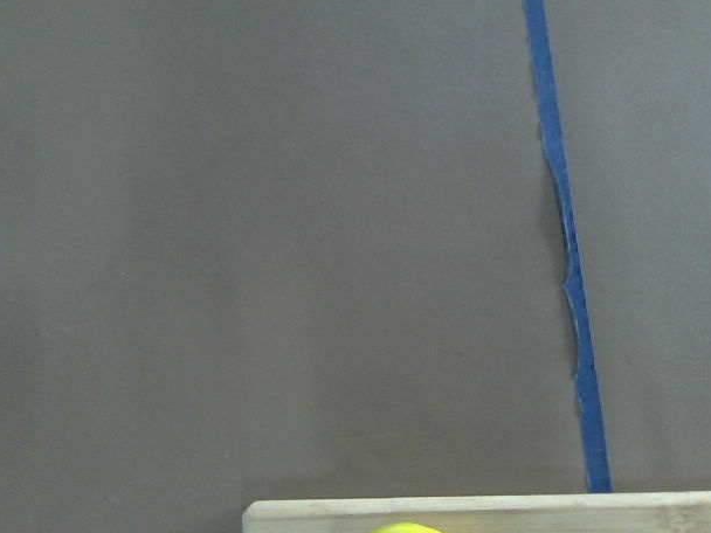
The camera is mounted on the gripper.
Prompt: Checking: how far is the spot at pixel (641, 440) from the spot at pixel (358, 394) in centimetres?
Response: 13

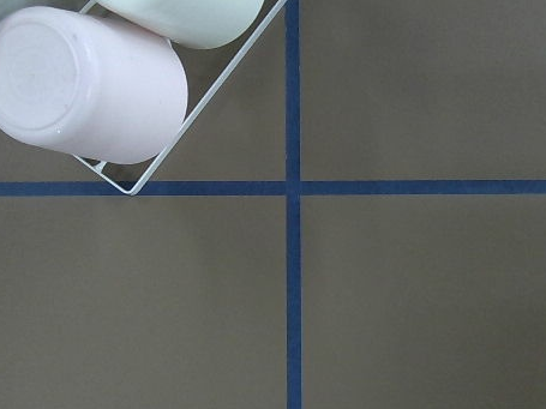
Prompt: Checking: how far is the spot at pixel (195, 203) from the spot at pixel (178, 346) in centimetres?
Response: 10

